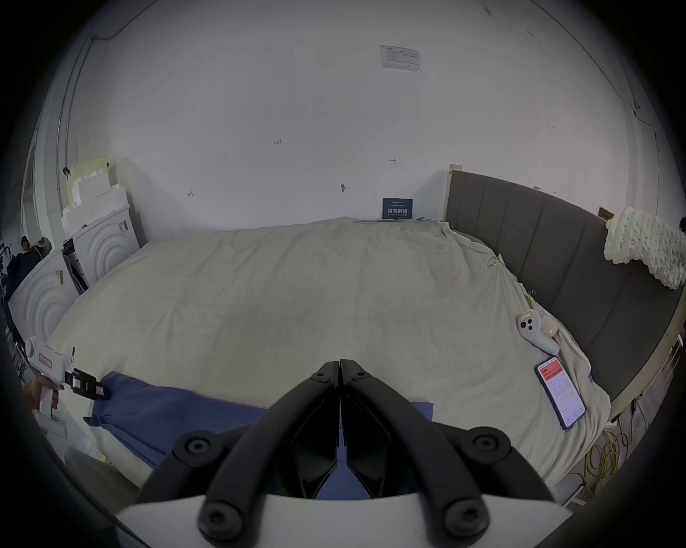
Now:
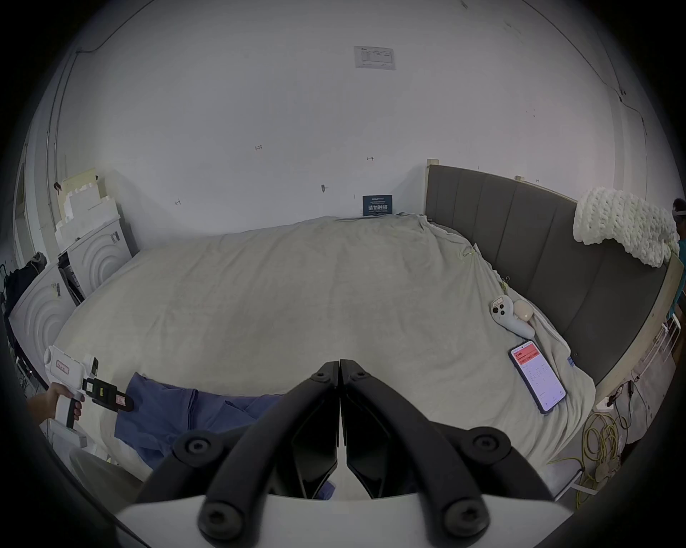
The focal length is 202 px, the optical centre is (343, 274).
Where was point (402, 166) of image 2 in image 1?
[424, 170]
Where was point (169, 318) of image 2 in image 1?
[176, 316]
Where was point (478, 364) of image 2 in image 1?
[507, 380]
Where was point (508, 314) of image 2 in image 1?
[536, 329]
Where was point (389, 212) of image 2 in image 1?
[409, 216]
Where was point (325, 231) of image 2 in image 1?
[345, 232]
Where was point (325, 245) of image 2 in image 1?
[346, 247]
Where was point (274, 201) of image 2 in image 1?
[291, 199]
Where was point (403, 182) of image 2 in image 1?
[424, 186]
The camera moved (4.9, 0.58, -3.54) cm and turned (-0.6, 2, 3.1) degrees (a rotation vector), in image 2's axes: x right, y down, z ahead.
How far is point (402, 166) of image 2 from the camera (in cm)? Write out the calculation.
Match in image 1: (424, 170)
Lens distortion: too large to triangulate
Depth ~ 104.0 cm
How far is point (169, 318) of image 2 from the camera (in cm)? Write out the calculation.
Match in image 1: (176, 316)
Lens distortion: too large to triangulate
Depth ~ 45.2 cm
